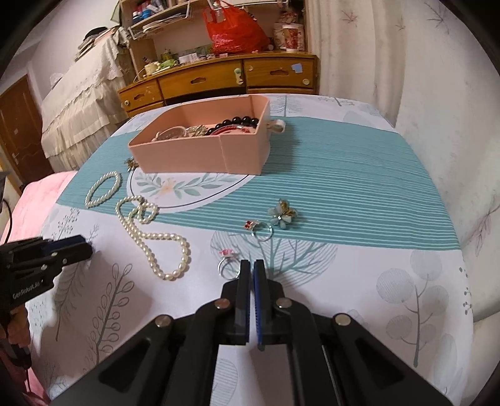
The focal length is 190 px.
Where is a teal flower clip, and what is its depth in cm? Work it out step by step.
Location: (282, 215)
Endpoints: (271, 224), (290, 207)
Apparent size = sqrt((290 - 271)^2 + (224 - 207)^2) = 25 px
Actual size: about 2.1 cm
Depth = focal length * actual size / apparent size = 190 * 2.1 / 25 = 16.0 cm
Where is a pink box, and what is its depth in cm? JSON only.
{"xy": [235, 151], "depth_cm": 17.9}
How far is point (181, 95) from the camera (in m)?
0.861
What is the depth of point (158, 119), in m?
0.250
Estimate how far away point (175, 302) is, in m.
0.123
